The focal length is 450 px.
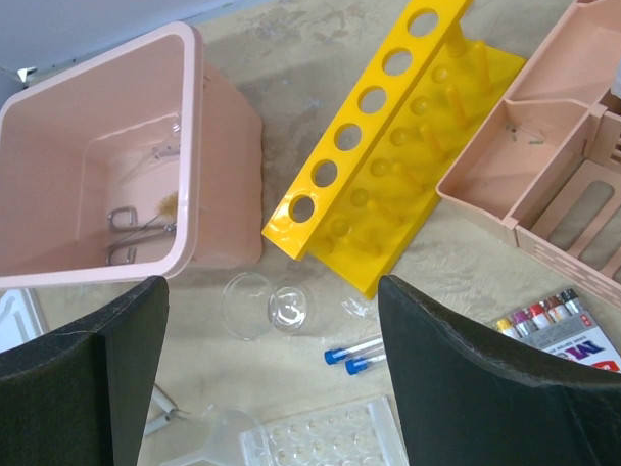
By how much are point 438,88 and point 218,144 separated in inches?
7.64

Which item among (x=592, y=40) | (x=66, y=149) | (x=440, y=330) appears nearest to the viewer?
(x=440, y=330)

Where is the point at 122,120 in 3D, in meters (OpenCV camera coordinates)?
(-0.220, -0.131, 0.501)

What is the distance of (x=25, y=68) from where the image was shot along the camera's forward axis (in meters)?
0.746

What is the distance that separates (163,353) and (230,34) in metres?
0.385

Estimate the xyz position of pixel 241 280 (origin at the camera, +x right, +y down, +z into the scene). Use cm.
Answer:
(-7.3, 5.0, 46.2)

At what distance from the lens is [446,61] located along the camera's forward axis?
1.267 ft

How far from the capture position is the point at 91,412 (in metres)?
0.084

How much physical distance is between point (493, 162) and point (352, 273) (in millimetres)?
147

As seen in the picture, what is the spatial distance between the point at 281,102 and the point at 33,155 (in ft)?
0.964

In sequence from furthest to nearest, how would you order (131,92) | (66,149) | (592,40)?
(66,149) > (131,92) > (592,40)

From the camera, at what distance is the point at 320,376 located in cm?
40.6

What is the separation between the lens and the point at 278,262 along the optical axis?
44.7cm

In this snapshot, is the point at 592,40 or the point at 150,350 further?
the point at 592,40

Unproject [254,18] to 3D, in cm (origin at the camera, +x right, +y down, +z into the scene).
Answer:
(-6.6, -25.1, 51.8)

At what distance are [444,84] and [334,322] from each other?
8.98 inches

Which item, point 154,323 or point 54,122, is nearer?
point 154,323

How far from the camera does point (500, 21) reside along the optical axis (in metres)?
0.391

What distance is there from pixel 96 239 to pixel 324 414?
35.8 cm

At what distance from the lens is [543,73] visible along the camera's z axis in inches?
13.29

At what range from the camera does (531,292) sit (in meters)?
0.345

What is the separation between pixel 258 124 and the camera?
468 mm

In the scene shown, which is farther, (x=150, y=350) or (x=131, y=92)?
(x=131, y=92)
